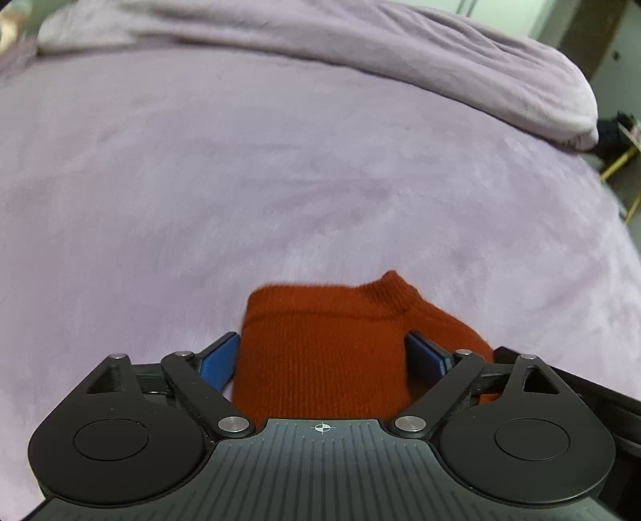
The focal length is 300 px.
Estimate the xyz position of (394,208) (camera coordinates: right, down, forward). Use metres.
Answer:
(0.056, -0.043, 0.221)

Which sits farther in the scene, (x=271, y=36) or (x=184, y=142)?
(x=271, y=36)

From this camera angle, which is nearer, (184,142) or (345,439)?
(345,439)

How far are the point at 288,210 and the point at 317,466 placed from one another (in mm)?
167

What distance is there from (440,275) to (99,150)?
0.296 meters

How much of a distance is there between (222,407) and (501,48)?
824 millimetres

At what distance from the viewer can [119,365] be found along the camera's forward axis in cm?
7.9

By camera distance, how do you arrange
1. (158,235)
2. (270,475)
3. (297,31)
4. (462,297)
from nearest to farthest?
(270,475)
(158,235)
(462,297)
(297,31)

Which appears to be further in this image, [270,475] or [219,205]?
[219,205]

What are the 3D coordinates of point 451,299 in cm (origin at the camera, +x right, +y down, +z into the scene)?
(8.5, 2.2, 18.1)

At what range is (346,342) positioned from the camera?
0.126 meters

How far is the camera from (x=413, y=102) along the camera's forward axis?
0.365m

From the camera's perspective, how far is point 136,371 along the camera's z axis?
80 mm

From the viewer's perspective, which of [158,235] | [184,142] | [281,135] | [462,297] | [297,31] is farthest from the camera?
[297,31]

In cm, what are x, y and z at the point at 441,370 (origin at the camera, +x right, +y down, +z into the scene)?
(4.4, 3.8, 9.9)

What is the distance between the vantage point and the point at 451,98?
42.2 centimetres

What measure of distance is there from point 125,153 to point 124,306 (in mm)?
145

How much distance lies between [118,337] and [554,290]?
1.066 feet

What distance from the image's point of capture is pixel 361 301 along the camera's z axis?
14.4 centimetres

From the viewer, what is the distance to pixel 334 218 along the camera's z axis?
0.201m

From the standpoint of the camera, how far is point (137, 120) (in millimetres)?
230

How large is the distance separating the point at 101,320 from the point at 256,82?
31.5 centimetres

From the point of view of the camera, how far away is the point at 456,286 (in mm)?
189
